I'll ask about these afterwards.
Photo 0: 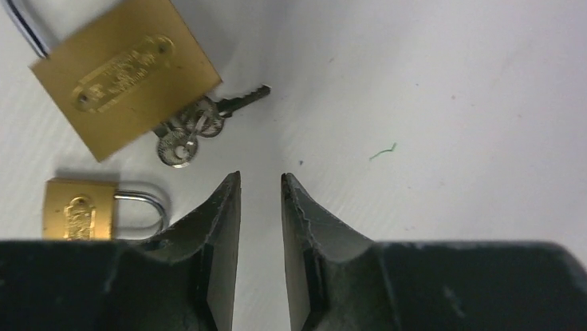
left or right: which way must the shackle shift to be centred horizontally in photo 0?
right

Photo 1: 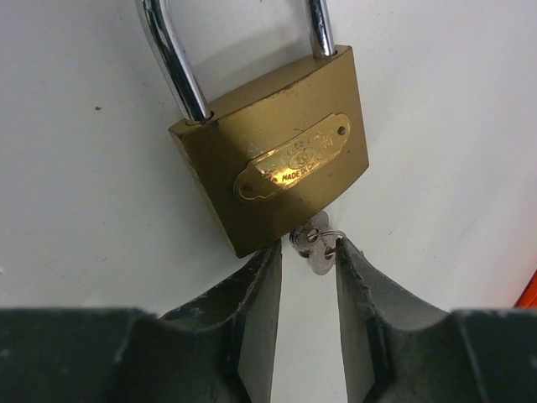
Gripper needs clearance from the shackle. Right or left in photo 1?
right

